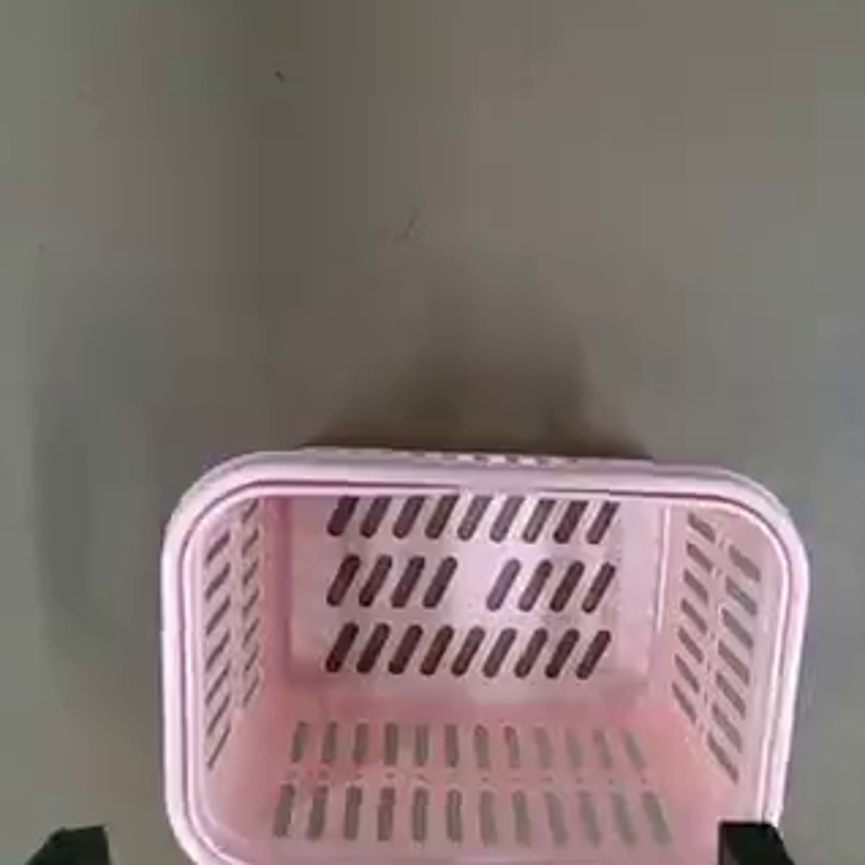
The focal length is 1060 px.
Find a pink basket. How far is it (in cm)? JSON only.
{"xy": [463, 675], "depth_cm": 61.5}
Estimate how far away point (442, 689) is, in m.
0.616
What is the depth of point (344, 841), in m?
0.492
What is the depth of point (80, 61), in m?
0.536
